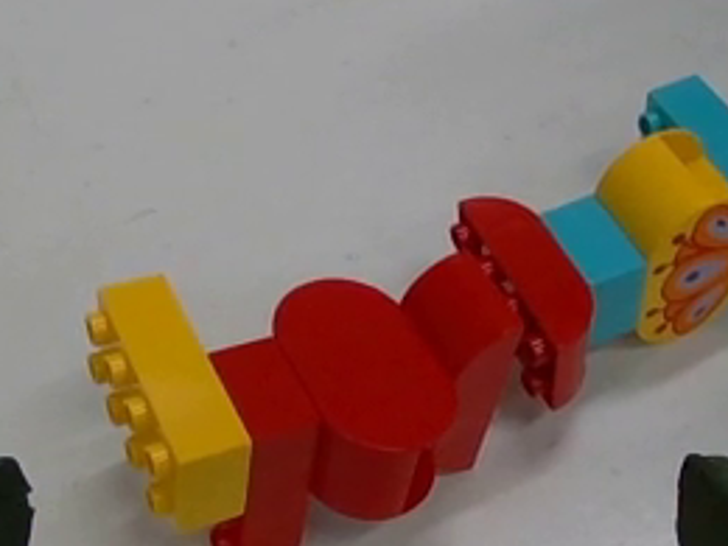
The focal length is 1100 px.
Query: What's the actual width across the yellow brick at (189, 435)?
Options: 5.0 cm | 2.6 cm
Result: 2.6 cm
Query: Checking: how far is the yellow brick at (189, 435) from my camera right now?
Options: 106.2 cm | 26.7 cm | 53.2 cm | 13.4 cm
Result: 26.7 cm
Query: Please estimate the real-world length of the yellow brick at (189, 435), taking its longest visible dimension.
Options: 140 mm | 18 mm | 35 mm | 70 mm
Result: 70 mm
